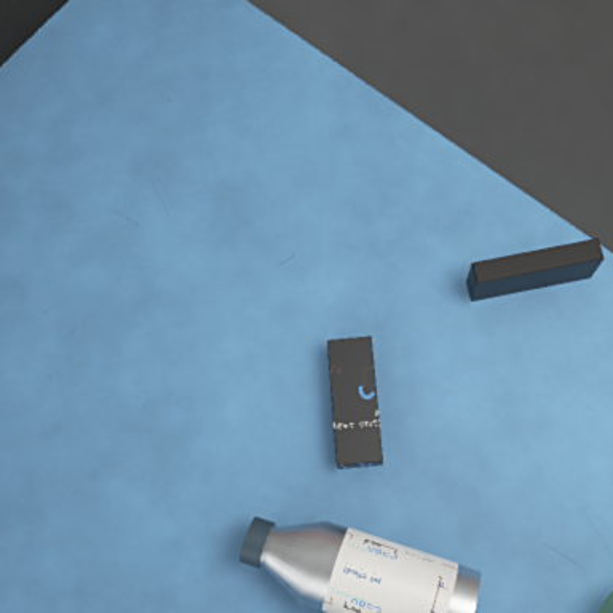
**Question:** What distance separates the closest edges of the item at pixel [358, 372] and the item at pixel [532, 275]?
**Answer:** 7.8 centimetres

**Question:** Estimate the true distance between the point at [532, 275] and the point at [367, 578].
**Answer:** 22.8 centimetres

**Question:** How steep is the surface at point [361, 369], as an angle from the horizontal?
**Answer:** 0 degrees

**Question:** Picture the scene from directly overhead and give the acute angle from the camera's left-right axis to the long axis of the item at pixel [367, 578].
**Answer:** 19 degrees

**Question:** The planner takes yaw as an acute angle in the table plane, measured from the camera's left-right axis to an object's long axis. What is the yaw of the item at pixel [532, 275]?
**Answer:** 10 degrees

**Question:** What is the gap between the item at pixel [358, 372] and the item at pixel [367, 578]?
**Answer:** 3.6 centimetres

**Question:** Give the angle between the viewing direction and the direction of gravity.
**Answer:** 17 degrees

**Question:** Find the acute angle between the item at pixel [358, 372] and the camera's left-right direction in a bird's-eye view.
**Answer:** 86 degrees

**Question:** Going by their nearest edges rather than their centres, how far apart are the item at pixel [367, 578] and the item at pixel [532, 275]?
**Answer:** 17.8 centimetres

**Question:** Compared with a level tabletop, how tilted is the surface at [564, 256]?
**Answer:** 1 degree

